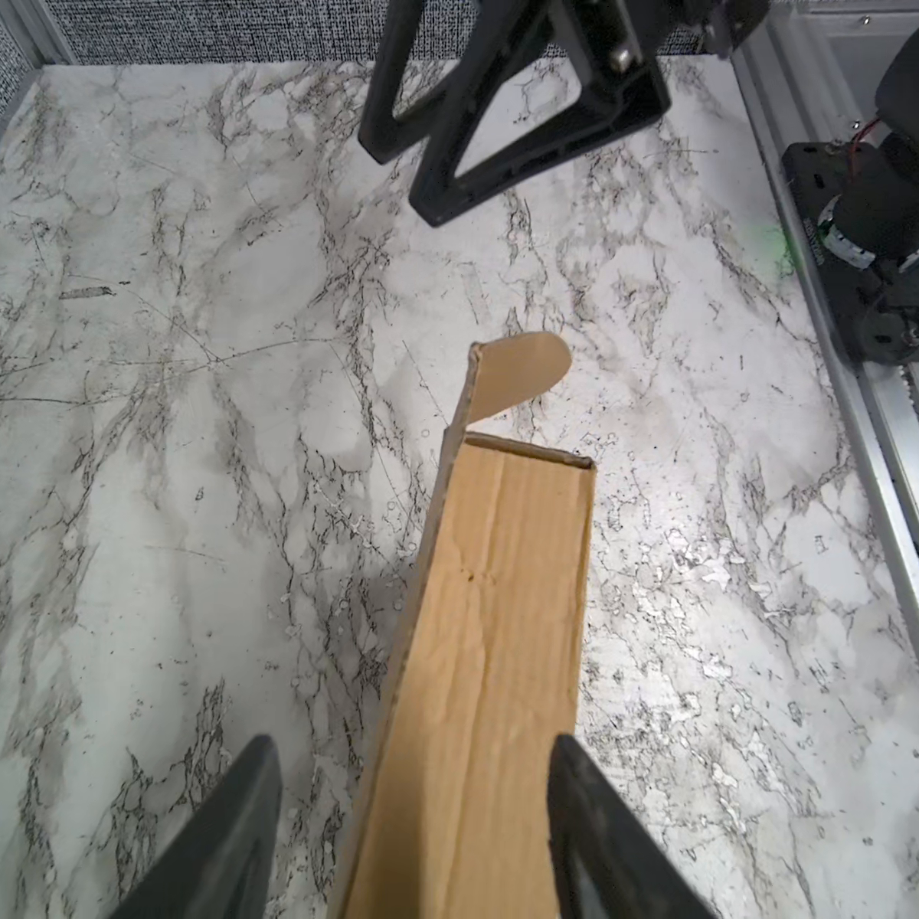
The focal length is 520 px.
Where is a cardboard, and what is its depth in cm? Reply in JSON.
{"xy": [449, 821], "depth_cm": 12.1}
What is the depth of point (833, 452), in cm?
32.1
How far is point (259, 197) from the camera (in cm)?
43.5
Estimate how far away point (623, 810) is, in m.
0.069
